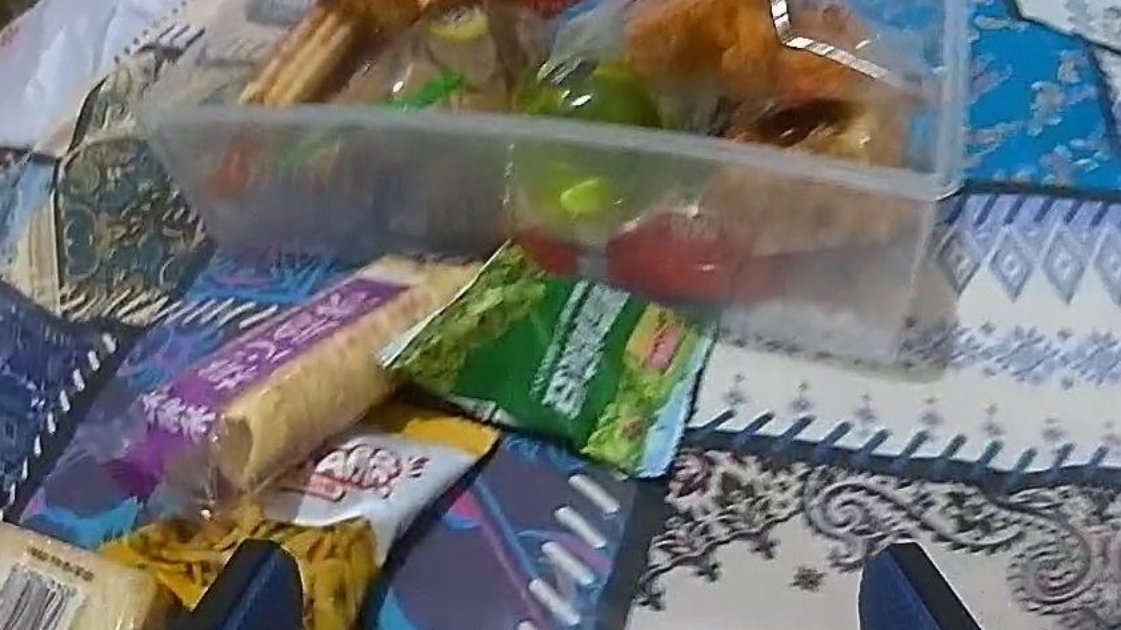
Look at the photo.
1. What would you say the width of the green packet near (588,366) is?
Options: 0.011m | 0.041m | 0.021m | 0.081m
0.041m
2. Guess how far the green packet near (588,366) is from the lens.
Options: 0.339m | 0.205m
0.205m
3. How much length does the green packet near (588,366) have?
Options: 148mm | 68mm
68mm
